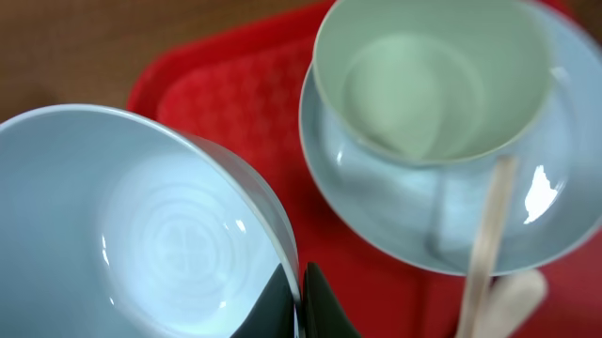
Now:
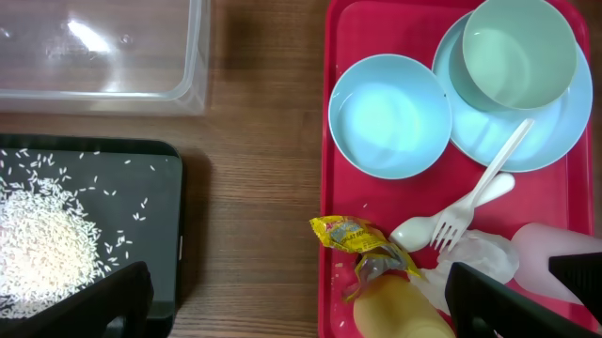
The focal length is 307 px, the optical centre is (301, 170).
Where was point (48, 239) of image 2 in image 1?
out of view
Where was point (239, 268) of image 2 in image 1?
out of view
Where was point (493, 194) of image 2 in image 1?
[507, 320]
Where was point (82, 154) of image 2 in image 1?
out of view
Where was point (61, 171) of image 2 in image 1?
out of view
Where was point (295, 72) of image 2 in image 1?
hidden
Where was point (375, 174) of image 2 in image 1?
out of view
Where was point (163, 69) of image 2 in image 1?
out of view
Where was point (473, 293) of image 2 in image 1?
on the gripper
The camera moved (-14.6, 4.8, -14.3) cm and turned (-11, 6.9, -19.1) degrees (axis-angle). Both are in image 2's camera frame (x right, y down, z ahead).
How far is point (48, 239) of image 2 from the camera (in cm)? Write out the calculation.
Match in image 1: out of view, so can't triangulate
Estimated depth ~ 29.7 cm
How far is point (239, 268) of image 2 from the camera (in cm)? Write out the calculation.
Match in image 1: out of view, so can't triangulate
Estimated depth ~ 31.4 cm
